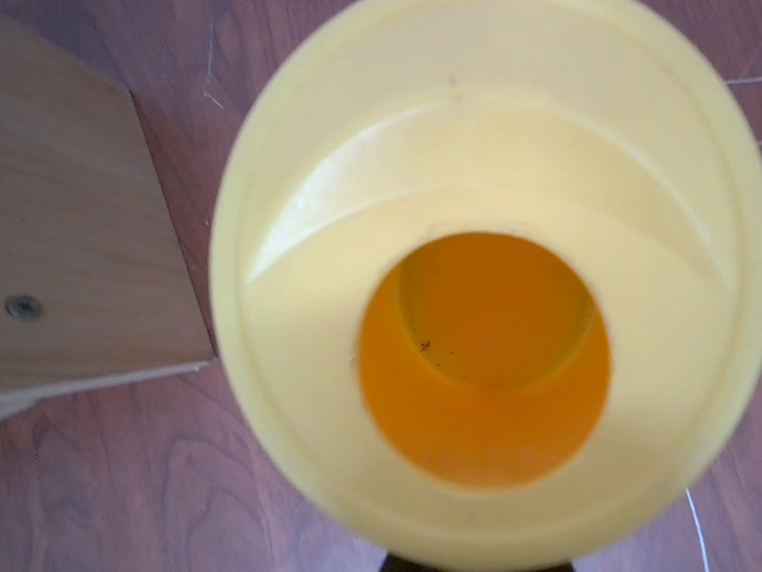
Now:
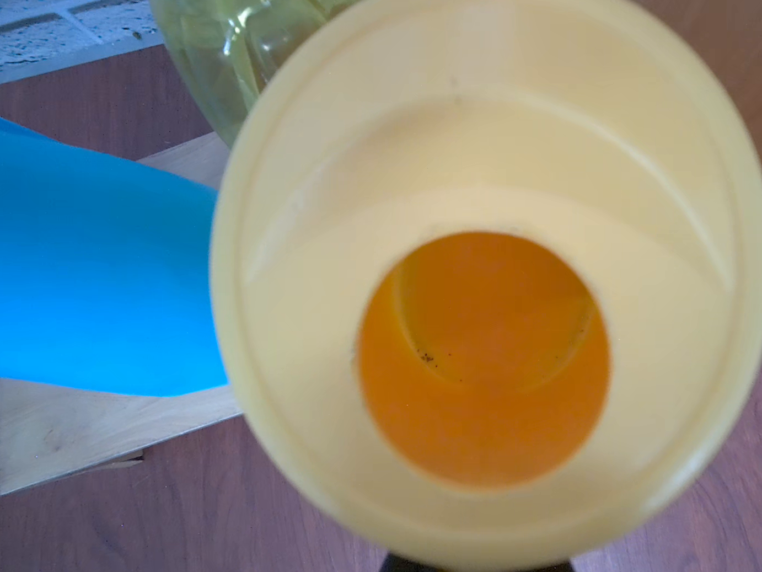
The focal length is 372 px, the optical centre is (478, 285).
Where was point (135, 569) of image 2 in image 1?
out of view
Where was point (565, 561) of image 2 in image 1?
on the gripper
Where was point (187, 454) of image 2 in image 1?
out of view
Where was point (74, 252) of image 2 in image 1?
out of view
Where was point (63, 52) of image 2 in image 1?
out of view
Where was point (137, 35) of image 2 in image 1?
out of view
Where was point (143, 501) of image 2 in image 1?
out of view
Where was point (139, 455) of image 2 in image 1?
out of view
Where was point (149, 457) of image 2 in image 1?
out of view
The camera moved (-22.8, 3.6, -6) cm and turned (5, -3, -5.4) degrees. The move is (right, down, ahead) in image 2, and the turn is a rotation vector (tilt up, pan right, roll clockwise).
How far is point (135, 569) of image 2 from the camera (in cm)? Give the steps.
In image 1: out of view, so can't triangulate
Depth by eye ≈ 25.7 cm
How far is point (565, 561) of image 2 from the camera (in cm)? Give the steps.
In image 1: it moves with the camera, so can't triangulate
Depth by eye ≈ 6.7 cm
